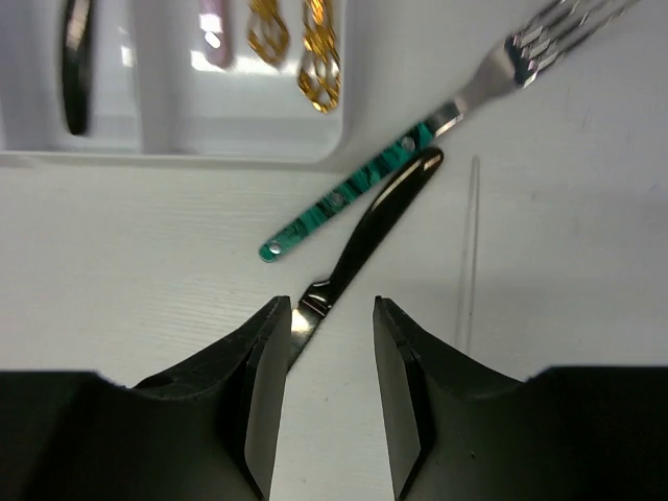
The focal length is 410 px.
Relative to the gripper, the tray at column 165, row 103 is on the left.
Along the gripper's pointing direction, the tray lies ahead of the fingertips by 0.125 m.
Distance from the claw tips to the fork is estimated at 0.174 m.
